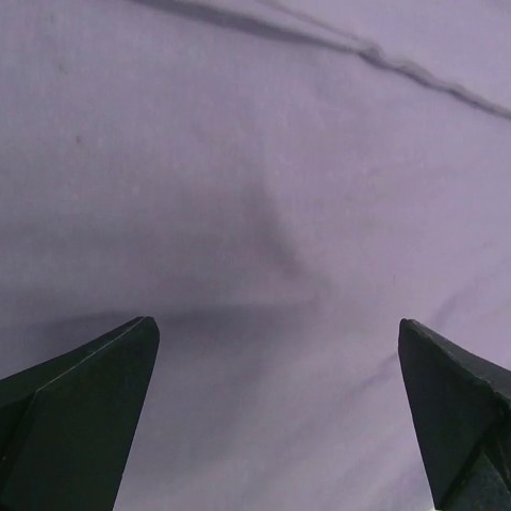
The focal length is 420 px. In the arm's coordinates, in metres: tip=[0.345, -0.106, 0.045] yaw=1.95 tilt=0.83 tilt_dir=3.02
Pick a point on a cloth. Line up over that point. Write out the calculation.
Cloth: pixel (209, 172)
Going straight down, the gripper lands at: (241, 305)
Gap right in the picture ≈ -0.014 m
Gap up in the picture ≈ 0.055 m
Picture right, in the arm's axes = (cos(yaw), sin(yaw)) = (cos(1.95), sin(1.95)) = (-0.370, 0.929)
Picture up, in the arm's axes = (-sin(yaw), cos(yaw)) = (-0.929, -0.370)
Move = gap right × picture right + gap up × picture up = -0.014 × (-0.370, 0.929) + 0.055 × (-0.929, -0.370) = (-0.046, -0.033) m
New position = tip + move = (0.345, -0.106) + (-0.046, -0.033) = (0.299, -0.139) m
Distance to move = √((-0.046)² + (-0.033)²) = 0.057 m
Lined up already (within 0.02 m)? 0.057 ≥ 0.02, so no
